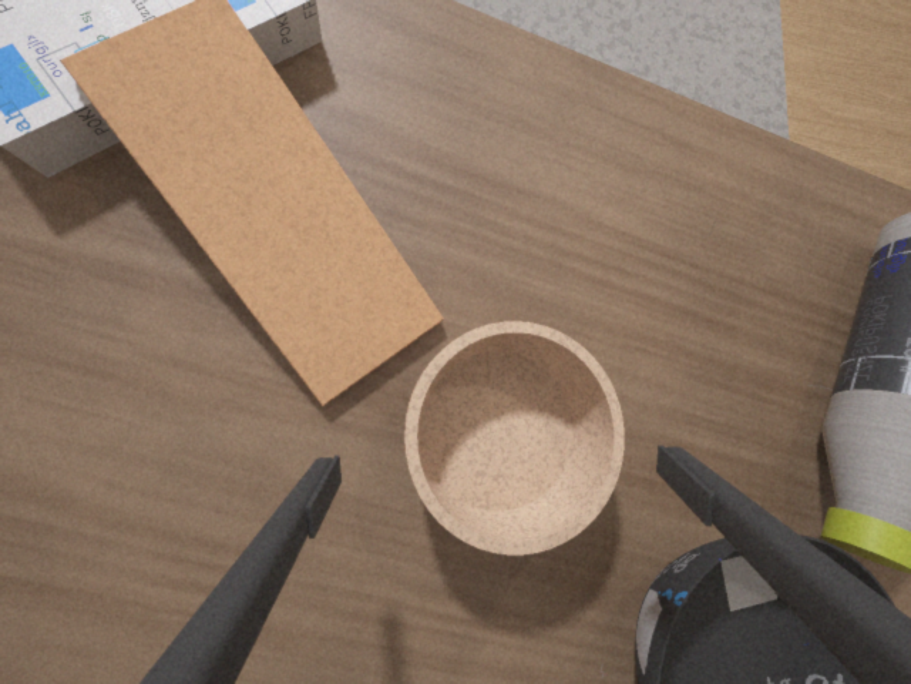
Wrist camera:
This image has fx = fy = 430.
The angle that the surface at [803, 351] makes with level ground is 0 deg.
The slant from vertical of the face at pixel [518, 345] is 13 deg.
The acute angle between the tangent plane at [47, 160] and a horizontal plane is 90 deg.
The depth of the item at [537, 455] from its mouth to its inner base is 1 inch.
